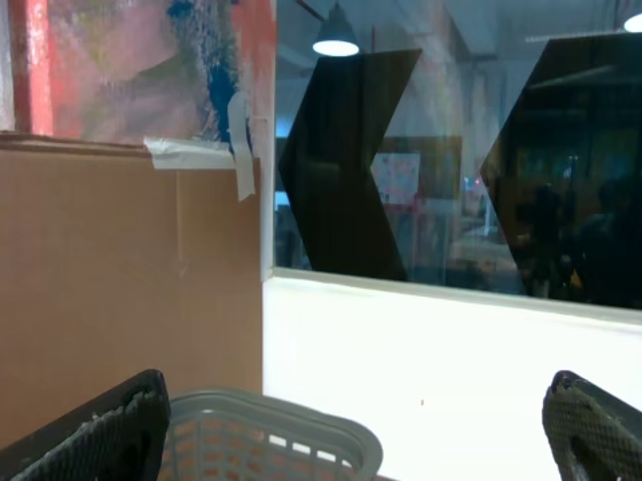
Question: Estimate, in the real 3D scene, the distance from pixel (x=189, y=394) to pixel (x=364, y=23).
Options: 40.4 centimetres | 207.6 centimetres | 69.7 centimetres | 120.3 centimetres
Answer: 69.7 centimetres

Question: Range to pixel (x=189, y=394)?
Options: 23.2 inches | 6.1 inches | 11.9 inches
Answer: 23.2 inches

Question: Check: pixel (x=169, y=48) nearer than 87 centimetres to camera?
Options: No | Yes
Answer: Yes

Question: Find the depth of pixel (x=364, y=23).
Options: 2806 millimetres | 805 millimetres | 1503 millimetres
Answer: 805 millimetres

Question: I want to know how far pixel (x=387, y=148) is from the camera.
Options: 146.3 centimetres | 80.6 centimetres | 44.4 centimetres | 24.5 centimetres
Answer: 80.6 centimetres

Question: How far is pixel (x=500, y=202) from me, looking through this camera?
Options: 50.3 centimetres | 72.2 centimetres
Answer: 72.2 centimetres

